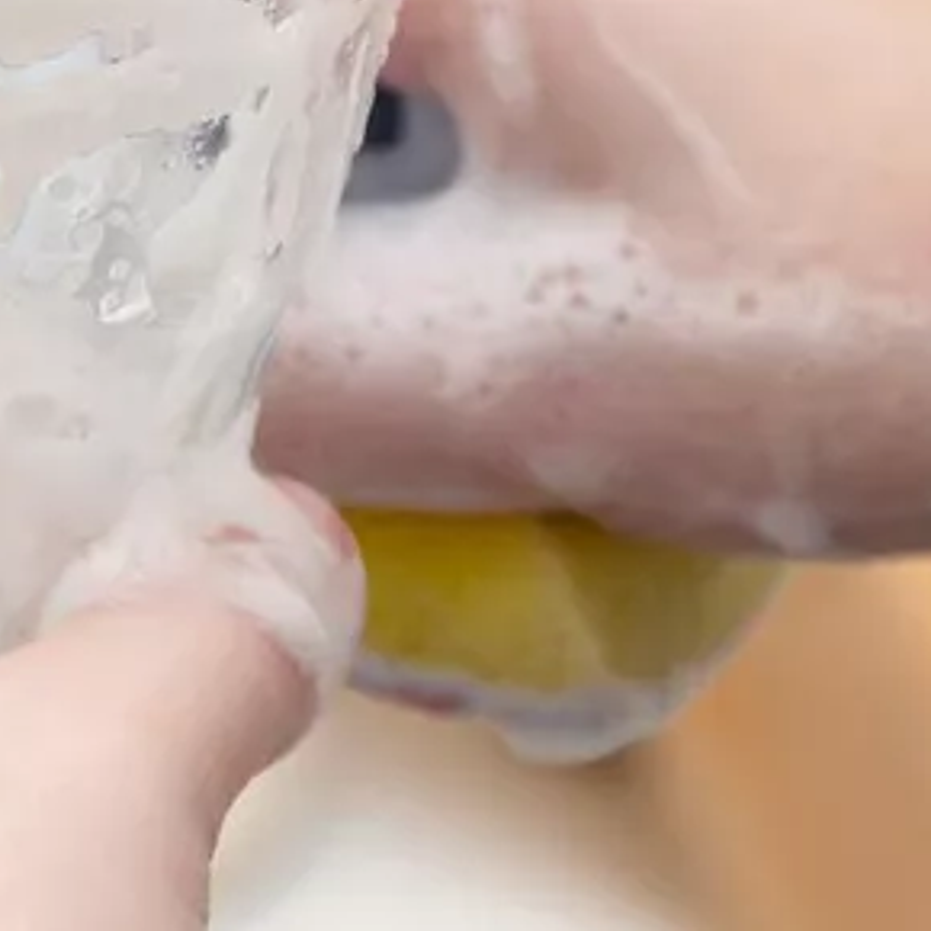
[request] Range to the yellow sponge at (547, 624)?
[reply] Approximately 15.5in.
